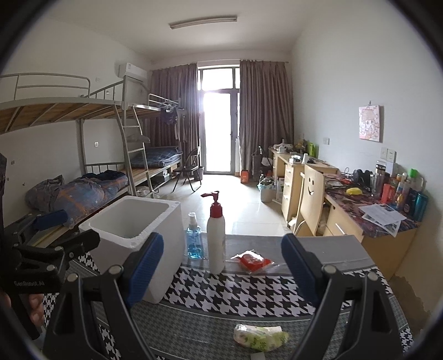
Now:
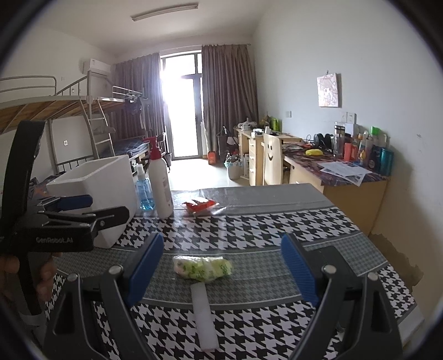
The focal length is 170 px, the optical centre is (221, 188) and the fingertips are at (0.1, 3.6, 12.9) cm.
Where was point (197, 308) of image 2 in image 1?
out of view
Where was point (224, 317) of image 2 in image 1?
out of view
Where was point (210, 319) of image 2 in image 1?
out of view
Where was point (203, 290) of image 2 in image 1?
[262, 357]
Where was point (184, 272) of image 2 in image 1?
[245, 343]
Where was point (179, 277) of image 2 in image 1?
[238, 345]
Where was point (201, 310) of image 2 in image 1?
out of view
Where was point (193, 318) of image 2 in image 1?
out of view
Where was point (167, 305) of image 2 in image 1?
out of view
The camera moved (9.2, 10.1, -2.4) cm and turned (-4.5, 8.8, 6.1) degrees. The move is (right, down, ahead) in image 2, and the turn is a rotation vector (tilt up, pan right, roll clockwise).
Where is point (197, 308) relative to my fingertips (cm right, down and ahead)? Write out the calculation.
In image 1: out of view, so can't triangulate
Depth by eye ≈ 18.2 cm
Right of the camera ≈ -3.2 cm
Down from the camera ≈ 15.7 cm
From the fingertips = (right, down, depth) - fingertips = (-3.2, 15.7, 18.2) - (0.1, 3.6, 12.9) = (-3.3, 12.1, 5.3) cm
If I closed now, would that point be between the fingertips? no
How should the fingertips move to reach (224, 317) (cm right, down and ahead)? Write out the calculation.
In image 1: out of view, so can't triangulate
Depth by eye ≈ 17.7 cm
Right of the camera ≈ 0.3 cm
Down from the camera ≈ 16.9 cm
From the fingertips = (right, down, depth) - fingertips = (0.3, 16.9, 17.7) - (0.1, 3.6, 12.9) = (0.2, 13.3, 4.8) cm
If I closed now, would that point be between the fingertips? no
